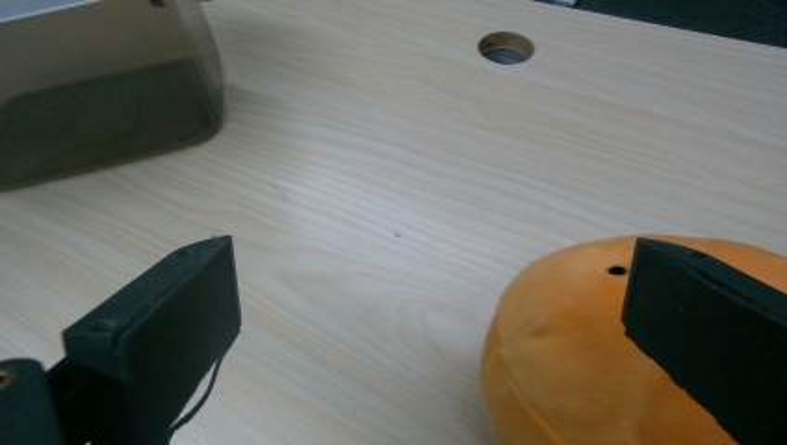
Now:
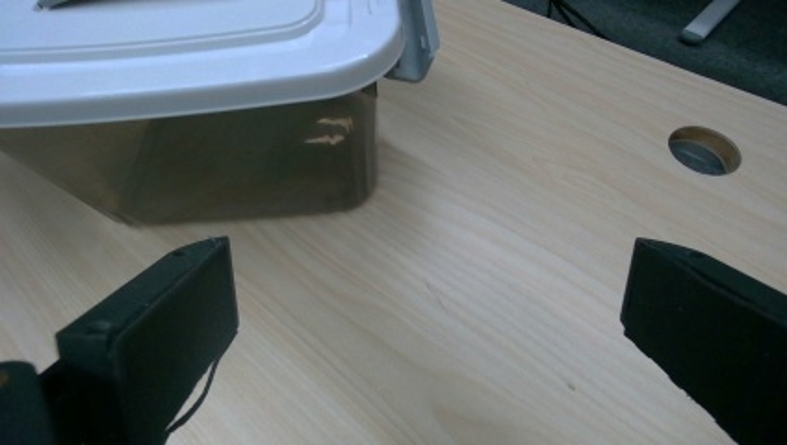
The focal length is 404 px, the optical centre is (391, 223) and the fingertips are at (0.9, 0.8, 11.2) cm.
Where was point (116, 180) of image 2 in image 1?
out of view
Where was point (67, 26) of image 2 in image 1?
out of view
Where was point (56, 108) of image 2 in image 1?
out of view
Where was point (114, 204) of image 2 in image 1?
out of view
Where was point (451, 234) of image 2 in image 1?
[294, 144]
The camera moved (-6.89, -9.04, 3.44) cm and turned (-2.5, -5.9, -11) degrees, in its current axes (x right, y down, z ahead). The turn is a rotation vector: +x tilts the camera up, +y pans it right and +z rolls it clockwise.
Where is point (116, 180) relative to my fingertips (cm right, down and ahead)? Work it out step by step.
In image 1: out of view, so can't triangulate
Estimated depth: about 24.0 cm
Right of the camera: about -16.6 cm
Down from the camera: about -2.6 cm
Offset = (right, down, depth) - fingertips = (-16.6, -2.6, 24.0) - (0.9, 0.8, 11.2) = (-17.5, -3.4, 12.8) cm
Is that point where the fingertips would close? no
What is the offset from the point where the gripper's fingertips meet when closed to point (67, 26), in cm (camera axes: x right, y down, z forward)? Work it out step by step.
In image 1: out of view, so can't triangulate
Estimated depth: about 19.1 cm
Right of the camera: about -15.5 cm
Down from the camera: about -9.4 cm
Offset = (right, down, depth) - fingertips = (-15.5, -9.4, 19.1) - (0.9, 0.8, 11.2) = (-16.4, -10.2, 7.9) cm
Is that point where the fingertips would close? no
